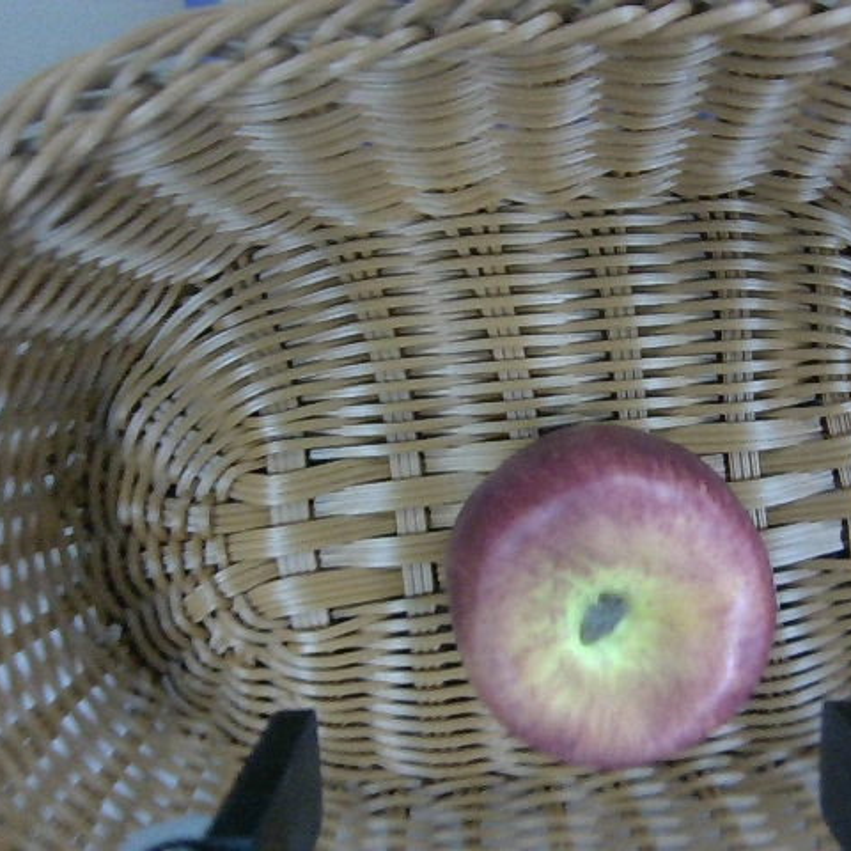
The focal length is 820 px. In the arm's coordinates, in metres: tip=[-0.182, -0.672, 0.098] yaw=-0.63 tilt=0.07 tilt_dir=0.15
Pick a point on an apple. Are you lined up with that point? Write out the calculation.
Apple: at (612, 591)
Going straight down, the gripper lands at: (558, 701)
Offset right in the image ≈ 0.011 m
Offset up in the image ≈ 0.022 m
Image right, in the arm's axes = (cos(yaw), sin(yaw)) = (cos(-0.63), sin(-0.63)) = (0.808, -0.589)
Image up, in the arm's axes = (-sin(yaw), cos(yaw)) = (0.589, 0.808)
Move = offset right * image right + offset up * image up = 0.011 * (0.808, -0.589) + 0.022 * (0.589, 0.808) = (0.022, 0.011) m
New position = tip + move = (-0.182, -0.672) + (0.022, 0.011) = (-0.160, -0.661) m
Length of the move = sqrt(0.022^2 + 0.011^2) = 0.025 m
Lined up (within 0.02 m)? 0.025 >= 0.02, so no
